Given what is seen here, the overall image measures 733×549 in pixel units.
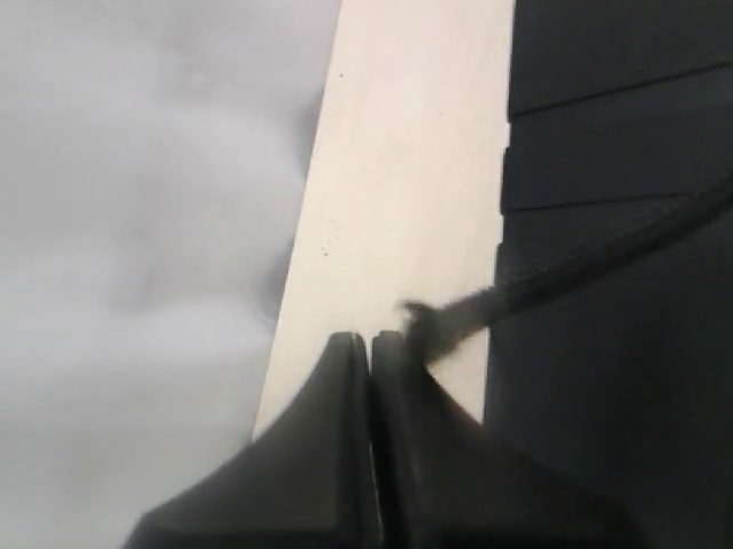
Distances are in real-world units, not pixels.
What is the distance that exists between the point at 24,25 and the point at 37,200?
0.319 feet

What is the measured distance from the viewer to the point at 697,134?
167 mm

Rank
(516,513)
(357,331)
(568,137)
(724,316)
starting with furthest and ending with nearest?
(357,331) → (568,137) → (724,316) → (516,513)

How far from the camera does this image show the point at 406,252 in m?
0.338

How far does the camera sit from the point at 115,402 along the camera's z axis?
1.211 feet

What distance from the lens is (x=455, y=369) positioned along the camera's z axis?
0.295 metres

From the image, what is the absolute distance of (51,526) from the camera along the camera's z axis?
1.167 feet

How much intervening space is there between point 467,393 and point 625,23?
17.7cm

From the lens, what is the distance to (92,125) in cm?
34.1

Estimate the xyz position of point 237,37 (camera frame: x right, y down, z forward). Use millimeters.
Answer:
(-91, -166, 392)

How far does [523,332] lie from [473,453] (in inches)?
5.25

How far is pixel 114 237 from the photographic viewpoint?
360mm

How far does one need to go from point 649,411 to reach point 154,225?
1.027 feet

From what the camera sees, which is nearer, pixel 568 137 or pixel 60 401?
pixel 568 137

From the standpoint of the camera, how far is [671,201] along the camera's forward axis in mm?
169

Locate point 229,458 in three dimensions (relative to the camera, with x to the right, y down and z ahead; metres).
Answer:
(-0.100, 0.134, 0.421)

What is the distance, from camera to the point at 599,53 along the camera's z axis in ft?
0.641

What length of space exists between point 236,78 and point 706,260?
330mm

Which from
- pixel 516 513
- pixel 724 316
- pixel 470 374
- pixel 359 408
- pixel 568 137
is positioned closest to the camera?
pixel 516 513

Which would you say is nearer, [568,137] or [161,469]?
[568,137]

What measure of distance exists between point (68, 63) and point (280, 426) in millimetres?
330

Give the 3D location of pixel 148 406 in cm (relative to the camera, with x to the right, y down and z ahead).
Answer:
(-14.5, 8.7, 38.2)

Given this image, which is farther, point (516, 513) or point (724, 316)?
point (724, 316)
